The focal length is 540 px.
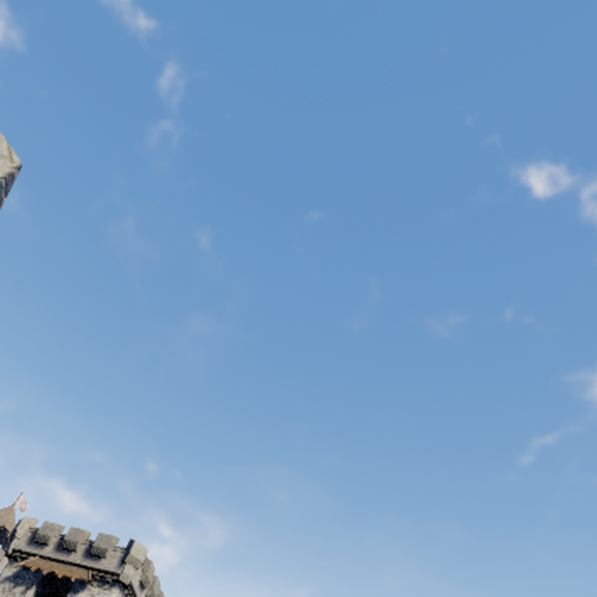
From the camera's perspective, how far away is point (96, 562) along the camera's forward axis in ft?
121

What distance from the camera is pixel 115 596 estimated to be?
35.3 metres

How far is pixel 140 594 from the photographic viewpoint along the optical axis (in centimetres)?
3853

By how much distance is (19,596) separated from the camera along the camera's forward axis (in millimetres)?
34590
